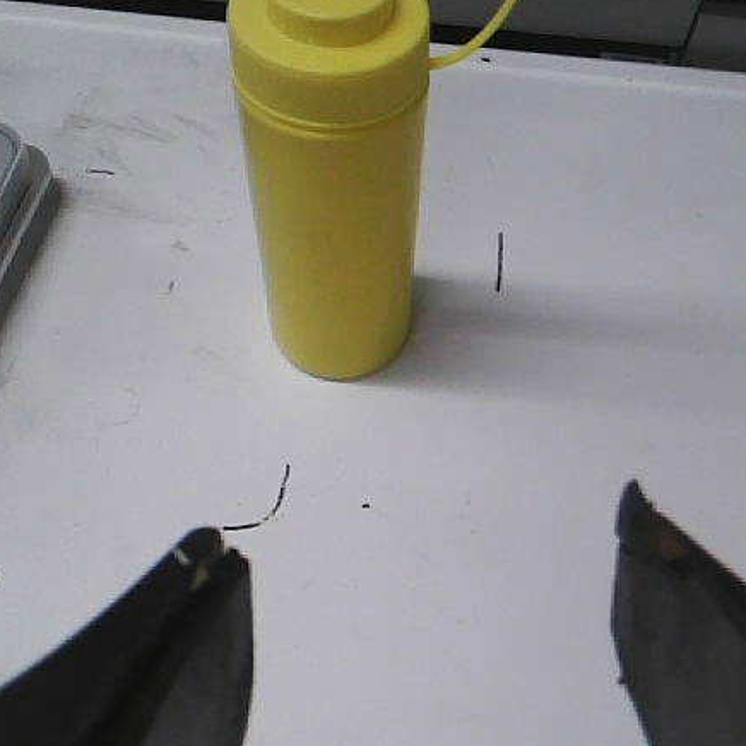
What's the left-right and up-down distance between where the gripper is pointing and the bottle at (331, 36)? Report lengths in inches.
Left by 1.0 in; up by 2.8 in.

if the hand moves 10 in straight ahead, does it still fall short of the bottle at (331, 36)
Nope.

